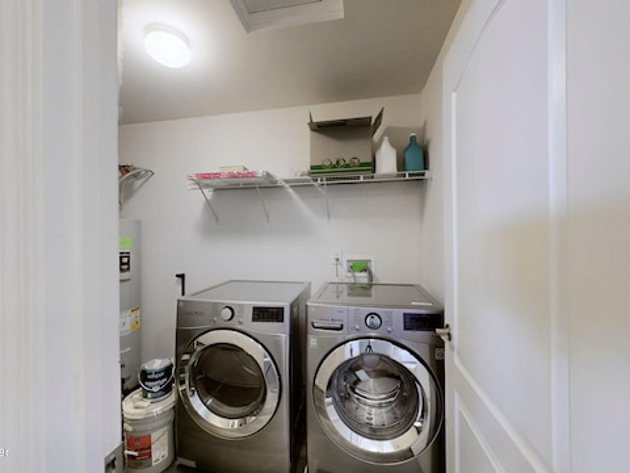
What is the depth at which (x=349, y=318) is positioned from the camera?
129 centimetres

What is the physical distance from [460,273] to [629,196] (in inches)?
23.3

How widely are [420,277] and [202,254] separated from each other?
166 centimetres

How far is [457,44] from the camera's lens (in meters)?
0.92

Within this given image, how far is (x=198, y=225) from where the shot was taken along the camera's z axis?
2118mm

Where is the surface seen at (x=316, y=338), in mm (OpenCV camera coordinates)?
(3, 497, 1301)

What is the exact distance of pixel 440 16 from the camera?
1231 mm

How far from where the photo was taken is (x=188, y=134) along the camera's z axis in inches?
82.8

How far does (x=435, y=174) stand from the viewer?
61.4 inches

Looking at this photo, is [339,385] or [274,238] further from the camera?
[274,238]

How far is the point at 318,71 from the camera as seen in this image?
1.60 metres

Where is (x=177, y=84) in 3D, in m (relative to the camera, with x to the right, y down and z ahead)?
(-0.89, -0.97, 1.67)

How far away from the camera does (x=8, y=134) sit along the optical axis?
1.01ft

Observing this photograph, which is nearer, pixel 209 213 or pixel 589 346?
pixel 589 346

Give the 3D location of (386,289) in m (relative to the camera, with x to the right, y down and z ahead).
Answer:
(0.45, 0.34, 1.74)

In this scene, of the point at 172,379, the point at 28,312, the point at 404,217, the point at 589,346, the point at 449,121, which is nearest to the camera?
the point at 28,312

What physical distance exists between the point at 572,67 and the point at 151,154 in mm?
2495

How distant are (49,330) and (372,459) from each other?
4.71 ft

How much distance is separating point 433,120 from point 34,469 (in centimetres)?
189

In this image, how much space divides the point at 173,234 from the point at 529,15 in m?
2.29

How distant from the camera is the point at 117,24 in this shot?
1.45ft

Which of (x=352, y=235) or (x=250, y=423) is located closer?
(x=250, y=423)

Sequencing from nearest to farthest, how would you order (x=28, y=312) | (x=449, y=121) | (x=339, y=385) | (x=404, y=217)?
1. (x=28, y=312)
2. (x=449, y=121)
3. (x=339, y=385)
4. (x=404, y=217)
